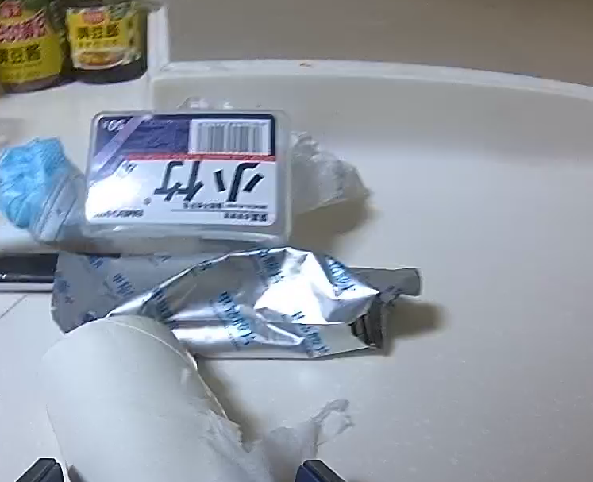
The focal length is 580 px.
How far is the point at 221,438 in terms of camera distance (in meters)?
0.14

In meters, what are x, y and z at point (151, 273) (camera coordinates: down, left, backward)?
(0.012, 0.055, -0.222)

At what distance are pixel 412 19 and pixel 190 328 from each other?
0.24 metres

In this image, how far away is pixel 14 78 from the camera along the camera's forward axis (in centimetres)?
45.5

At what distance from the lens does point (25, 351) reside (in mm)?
211

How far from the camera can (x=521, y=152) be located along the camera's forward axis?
1.301 ft

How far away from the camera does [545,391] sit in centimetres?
22.3

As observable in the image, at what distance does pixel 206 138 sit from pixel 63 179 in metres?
0.06

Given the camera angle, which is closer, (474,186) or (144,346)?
(144,346)

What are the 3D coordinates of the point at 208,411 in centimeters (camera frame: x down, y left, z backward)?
(4.3, 2.2, -14.4)

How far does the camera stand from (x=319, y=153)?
0.936 ft

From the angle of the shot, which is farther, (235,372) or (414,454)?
(235,372)

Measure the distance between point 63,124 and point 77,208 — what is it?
20.4 cm

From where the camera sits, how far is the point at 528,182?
1.239 feet

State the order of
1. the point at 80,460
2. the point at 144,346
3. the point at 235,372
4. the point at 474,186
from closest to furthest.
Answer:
the point at 80,460, the point at 144,346, the point at 235,372, the point at 474,186

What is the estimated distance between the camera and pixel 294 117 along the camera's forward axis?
35.2 centimetres

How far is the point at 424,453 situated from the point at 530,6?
302mm

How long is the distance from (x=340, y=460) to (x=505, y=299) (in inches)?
4.98

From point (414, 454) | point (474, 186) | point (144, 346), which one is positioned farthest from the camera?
point (474, 186)

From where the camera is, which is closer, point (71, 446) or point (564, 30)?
point (71, 446)

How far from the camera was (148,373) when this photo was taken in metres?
0.15

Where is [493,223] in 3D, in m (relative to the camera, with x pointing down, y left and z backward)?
(-0.012, -0.113, -0.327)

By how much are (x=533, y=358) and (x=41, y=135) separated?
0.34 meters
